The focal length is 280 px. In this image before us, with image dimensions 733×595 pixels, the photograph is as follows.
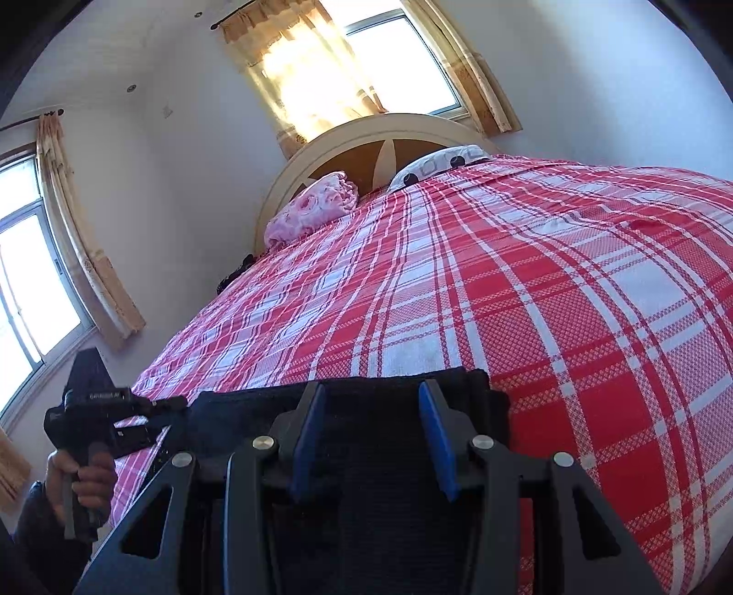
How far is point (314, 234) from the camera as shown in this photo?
1.28 meters

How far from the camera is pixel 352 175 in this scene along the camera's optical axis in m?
1.71

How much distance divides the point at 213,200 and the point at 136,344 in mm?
1275

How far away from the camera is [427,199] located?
80.2 cm

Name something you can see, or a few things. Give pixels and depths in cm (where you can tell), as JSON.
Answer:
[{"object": "headboard", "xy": [367, 151], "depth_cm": 161.5}, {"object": "pink pillow", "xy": [312, 208], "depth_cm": 136.5}, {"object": "bed", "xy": [527, 284], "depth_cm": 17.1}, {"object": "white pillow", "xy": [440, 166], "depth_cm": 128.9}, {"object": "folded black pants", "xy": [390, 403]}]

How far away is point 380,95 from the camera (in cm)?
145.7

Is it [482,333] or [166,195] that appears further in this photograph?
[166,195]

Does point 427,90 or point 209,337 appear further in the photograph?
point 427,90

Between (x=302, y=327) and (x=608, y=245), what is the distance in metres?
0.34

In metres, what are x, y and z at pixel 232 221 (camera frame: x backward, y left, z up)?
(-1.972, 1.097, 0.749)

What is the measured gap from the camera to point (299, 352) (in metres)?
0.26

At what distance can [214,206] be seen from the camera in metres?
1.92

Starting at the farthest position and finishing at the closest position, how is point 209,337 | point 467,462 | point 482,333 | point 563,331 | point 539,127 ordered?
point 539,127
point 209,337
point 482,333
point 563,331
point 467,462

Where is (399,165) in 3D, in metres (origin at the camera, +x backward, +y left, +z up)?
(-1.649, -0.193, 0.973)

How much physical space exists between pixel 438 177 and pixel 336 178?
546 millimetres

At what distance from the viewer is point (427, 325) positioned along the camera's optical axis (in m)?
0.19

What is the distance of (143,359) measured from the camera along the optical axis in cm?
135.8

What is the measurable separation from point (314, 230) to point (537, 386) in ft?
4.53
